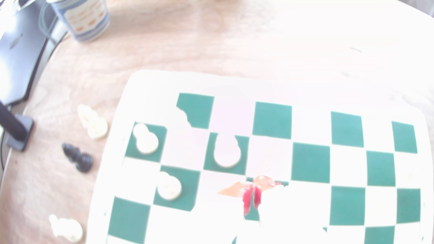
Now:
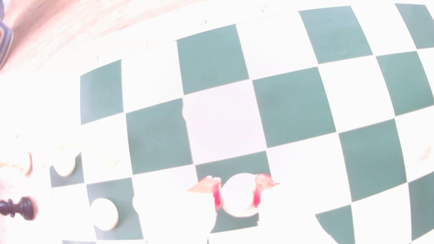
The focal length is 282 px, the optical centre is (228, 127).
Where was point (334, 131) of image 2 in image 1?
[328, 183]
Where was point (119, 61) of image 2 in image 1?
[213, 97]
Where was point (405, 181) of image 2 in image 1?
[363, 224]
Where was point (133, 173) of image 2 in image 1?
[204, 168]
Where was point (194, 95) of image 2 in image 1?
[257, 137]
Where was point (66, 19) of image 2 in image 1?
[172, 43]
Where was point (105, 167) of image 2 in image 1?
[182, 158]
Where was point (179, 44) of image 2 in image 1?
[256, 104]
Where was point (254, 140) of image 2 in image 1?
[284, 174]
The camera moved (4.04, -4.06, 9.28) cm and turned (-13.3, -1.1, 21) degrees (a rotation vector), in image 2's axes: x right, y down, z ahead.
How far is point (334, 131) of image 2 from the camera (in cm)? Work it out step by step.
Match in image 1: (328, 183)
Lens distortion: too large to triangulate
Depth by eye: about 13.3 cm
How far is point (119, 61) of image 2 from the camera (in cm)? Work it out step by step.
Match in image 1: (213, 97)
Lens distortion: too large to triangulate
Depth by eye: about 16.4 cm
